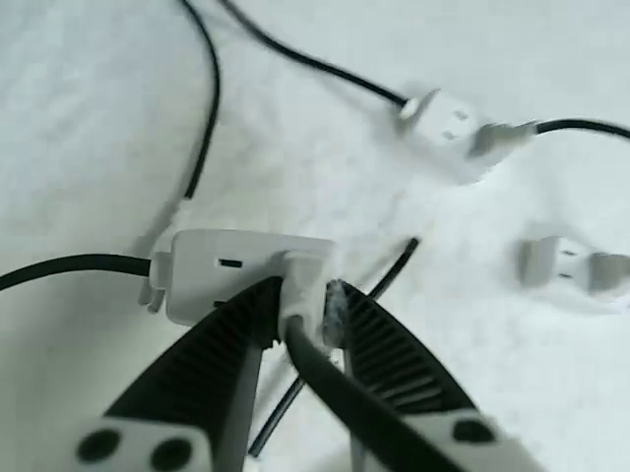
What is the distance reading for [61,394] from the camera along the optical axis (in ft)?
0.633

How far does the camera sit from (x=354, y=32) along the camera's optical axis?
9.72 inches

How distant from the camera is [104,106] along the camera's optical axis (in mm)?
220

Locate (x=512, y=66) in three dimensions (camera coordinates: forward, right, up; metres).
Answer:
(0.257, 0.108, 0.098)

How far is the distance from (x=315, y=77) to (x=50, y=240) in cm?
15.3

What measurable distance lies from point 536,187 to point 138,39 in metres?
0.226

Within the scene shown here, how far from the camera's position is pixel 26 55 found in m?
0.220

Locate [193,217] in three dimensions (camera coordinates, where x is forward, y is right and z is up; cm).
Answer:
(21.6, -6.4, 0.9)

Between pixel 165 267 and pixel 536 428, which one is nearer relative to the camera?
pixel 165 267

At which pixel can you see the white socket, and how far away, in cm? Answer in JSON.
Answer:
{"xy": [227, 270], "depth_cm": 13.7}

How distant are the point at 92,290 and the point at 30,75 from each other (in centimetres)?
11.2

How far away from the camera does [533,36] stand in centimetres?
26.3

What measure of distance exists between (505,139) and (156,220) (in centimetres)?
16.6

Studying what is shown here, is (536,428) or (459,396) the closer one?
(459,396)

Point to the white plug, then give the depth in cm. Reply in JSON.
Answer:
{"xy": [302, 278], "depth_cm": 12.4}

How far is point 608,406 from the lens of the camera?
0.745 feet

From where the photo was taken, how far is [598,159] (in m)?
0.254

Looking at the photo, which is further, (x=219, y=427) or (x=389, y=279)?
(x=389, y=279)

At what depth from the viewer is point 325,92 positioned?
238mm
